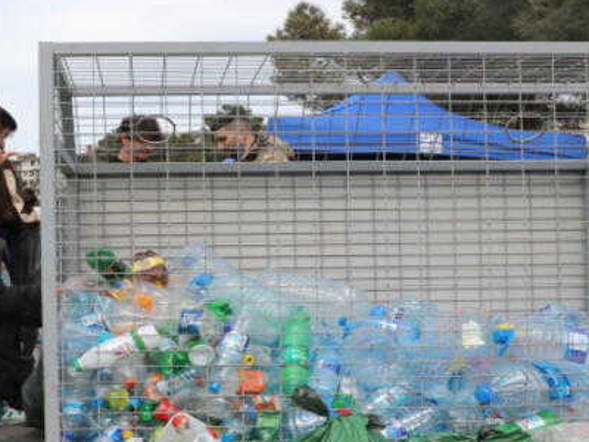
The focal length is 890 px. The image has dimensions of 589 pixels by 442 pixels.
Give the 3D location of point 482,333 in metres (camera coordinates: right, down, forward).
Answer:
(0.80, 0.49, 3.99)

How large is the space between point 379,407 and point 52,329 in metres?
1.39

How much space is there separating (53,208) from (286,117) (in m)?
1.18

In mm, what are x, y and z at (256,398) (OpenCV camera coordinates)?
(-152, 714, 3601)

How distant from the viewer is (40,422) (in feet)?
15.5

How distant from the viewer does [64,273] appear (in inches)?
144

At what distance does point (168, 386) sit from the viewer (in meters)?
3.58

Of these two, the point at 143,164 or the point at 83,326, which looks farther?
the point at 143,164

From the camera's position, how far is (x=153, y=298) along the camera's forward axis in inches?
143

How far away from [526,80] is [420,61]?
97 cm

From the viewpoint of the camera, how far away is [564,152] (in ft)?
17.2

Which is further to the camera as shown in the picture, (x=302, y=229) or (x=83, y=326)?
(x=302, y=229)

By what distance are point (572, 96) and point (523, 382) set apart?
6.84 feet

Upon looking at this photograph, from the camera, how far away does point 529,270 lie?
199 inches

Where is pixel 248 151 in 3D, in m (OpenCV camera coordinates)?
(-0.22, -0.33, 4.24)

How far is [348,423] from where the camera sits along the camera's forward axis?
3.40 meters

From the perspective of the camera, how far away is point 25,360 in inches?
175

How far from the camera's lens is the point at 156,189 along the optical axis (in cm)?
428

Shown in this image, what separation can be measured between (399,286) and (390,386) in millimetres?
953

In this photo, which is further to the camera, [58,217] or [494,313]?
[494,313]

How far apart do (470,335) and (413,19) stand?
16480 millimetres
